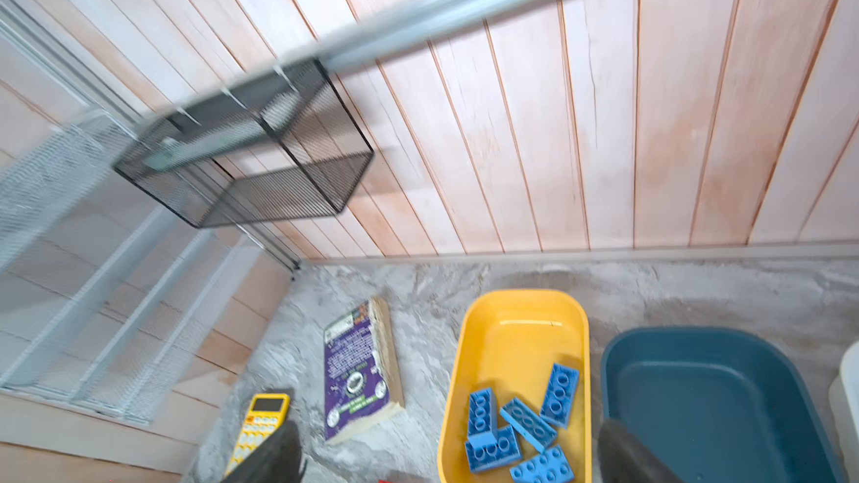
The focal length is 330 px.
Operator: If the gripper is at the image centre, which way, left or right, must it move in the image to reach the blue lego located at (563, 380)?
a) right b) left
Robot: a
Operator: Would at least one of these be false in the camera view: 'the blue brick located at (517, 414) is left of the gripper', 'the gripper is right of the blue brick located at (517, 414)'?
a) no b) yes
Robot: b
